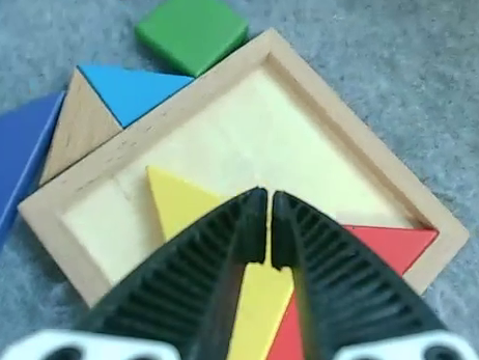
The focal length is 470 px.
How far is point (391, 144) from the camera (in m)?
0.20
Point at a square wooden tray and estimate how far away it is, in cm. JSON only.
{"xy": [259, 120], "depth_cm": 19.4}
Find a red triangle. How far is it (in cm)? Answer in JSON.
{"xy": [400, 247], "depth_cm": 17.7}
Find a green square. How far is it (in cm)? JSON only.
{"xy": [193, 29], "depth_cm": 19.7}
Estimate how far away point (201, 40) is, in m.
0.20
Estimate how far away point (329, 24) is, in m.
0.22
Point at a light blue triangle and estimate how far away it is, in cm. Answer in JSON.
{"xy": [131, 92], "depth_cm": 18.3}
